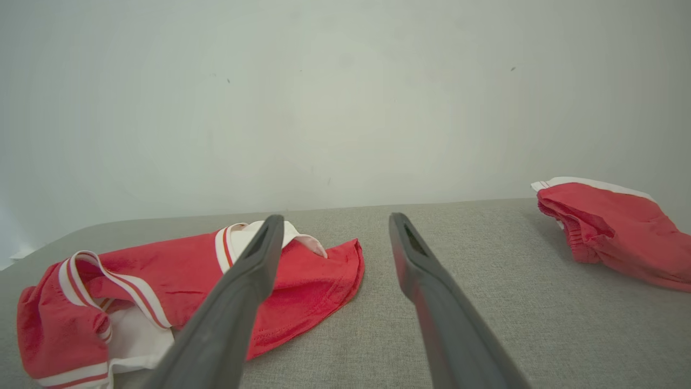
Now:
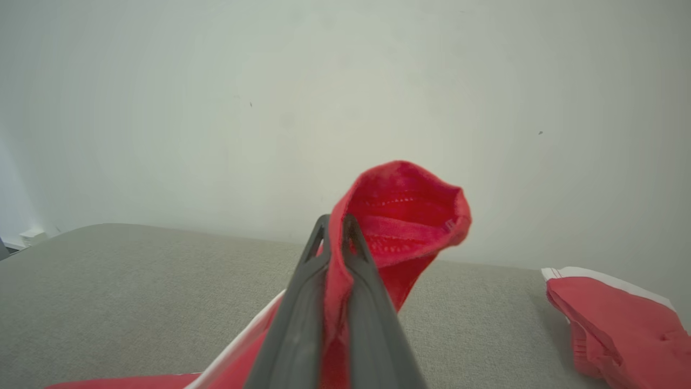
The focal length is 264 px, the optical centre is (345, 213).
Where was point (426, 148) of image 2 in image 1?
[408, 99]
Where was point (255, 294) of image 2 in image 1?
hidden
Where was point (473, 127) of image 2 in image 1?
[450, 71]
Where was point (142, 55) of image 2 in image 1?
[109, 45]
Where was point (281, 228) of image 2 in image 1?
[277, 202]
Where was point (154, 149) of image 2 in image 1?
[135, 141]
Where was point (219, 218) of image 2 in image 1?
[213, 202]
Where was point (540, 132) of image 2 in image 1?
[513, 67]
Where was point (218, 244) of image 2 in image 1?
[219, 218]
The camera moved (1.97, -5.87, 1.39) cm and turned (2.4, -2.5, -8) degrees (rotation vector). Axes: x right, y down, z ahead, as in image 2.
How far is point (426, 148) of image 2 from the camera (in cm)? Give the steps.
Same point in image 1: (408, 99)
Lens distortion: small
Corrected for the turn = (408, 99) rotated by (-2.4, 2.5, 8) degrees = (434, 121)
Disparity in y = 121 − 148 = -27 px
Pixels from centre = 121 − 213 = -92 px
Depth = (focal length × move down − pixels from centre × move ahead) ÷ disparity = (264 × (-5.87) − (-92) × 1.39) ÷ (-27) = (-1549.68 − (-127.88)) ÷ (-27) = -1421.8 ÷ (-27) = 52.7 cm
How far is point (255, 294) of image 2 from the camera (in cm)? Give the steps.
Same point in image 1: hidden, so can't triangulate
Depth ≈ 34.8 cm
